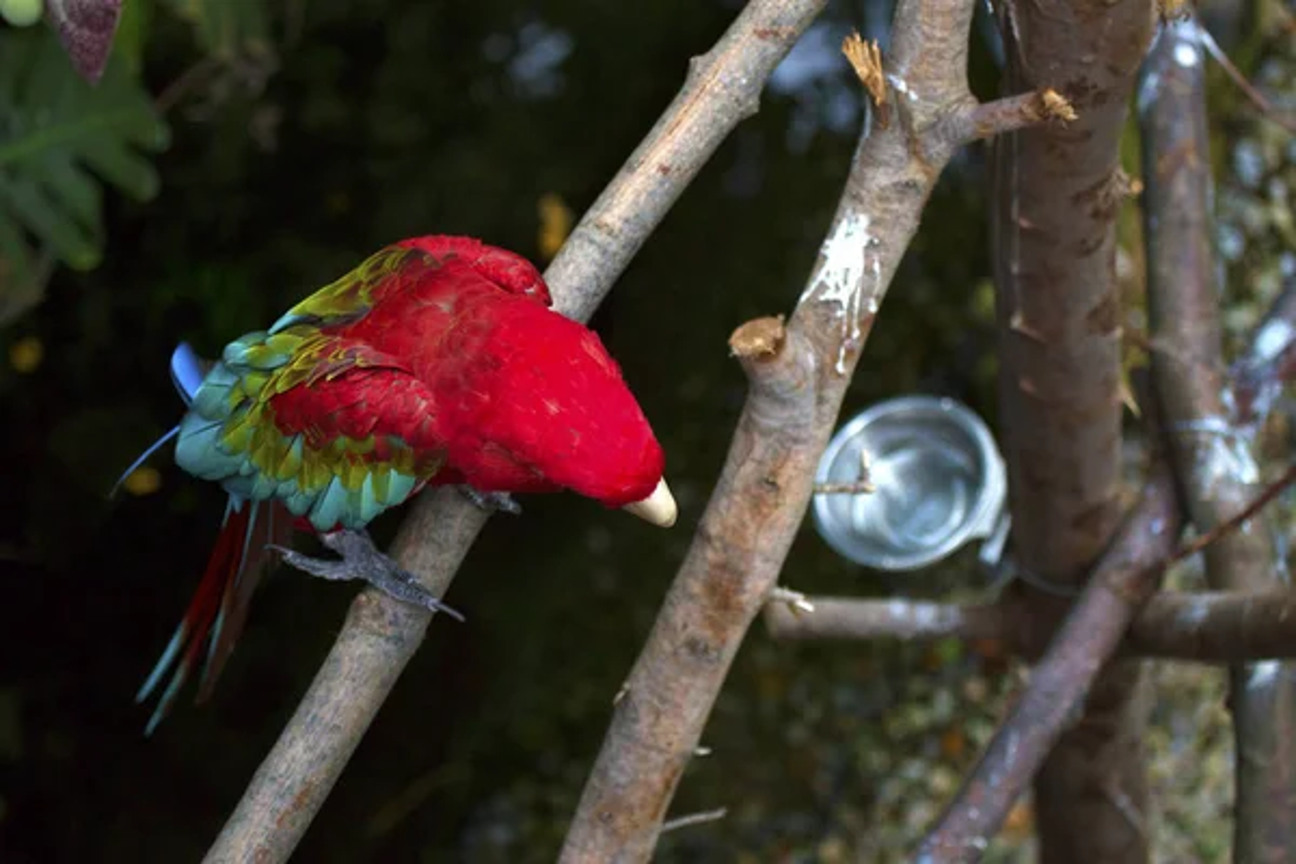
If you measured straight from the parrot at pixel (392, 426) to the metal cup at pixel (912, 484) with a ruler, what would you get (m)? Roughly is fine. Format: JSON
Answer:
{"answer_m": 0.8}
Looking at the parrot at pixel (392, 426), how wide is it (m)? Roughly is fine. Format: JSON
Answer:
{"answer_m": 0.2}
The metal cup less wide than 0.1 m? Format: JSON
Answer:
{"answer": false}
